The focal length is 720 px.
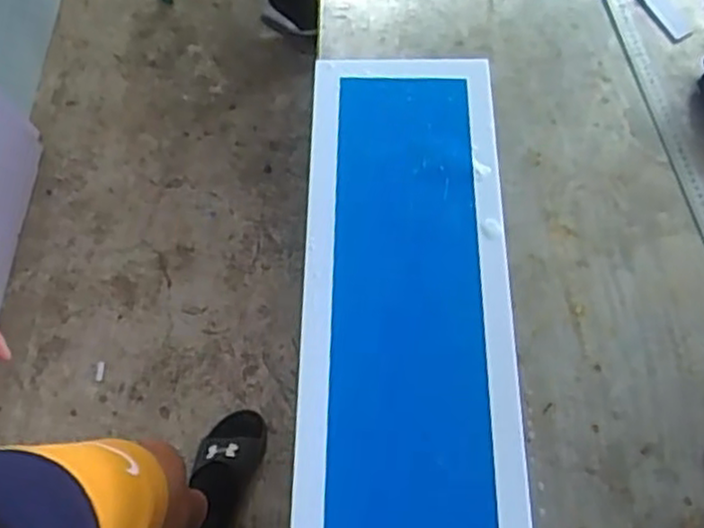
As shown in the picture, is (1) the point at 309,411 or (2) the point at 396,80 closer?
(1) the point at 309,411

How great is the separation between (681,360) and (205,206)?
1.159 meters

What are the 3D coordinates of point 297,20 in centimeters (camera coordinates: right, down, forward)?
(-13.6, -60.5, 180.5)

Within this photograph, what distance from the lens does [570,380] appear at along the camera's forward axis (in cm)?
65.7

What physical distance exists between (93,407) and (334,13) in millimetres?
906

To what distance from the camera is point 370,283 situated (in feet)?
2.318

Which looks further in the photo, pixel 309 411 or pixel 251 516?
pixel 251 516

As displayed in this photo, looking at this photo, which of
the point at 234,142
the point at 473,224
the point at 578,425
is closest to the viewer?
the point at 578,425

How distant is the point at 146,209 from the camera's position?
1.603 meters

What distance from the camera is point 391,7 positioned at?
2.962ft

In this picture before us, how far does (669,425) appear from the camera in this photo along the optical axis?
633mm

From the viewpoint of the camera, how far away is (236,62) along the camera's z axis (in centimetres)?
181.4

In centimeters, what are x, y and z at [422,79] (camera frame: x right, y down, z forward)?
(8.1, -21.2, 83.3)

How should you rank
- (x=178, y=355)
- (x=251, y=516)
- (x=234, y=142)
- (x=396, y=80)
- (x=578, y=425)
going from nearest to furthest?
(x=578, y=425)
(x=396, y=80)
(x=251, y=516)
(x=178, y=355)
(x=234, y=142)

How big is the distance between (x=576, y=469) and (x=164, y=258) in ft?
3.708

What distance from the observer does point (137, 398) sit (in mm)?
1417

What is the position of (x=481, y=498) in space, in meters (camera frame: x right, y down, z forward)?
(0.112, 0.204, 0.621)

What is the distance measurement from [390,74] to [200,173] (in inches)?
36.00

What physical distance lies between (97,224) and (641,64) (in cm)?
117.6

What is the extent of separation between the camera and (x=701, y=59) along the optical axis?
2.749 ft

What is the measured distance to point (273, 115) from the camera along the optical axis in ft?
5.729

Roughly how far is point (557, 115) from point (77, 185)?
3.922 ft

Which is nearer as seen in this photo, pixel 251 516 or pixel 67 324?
pixel 251 516
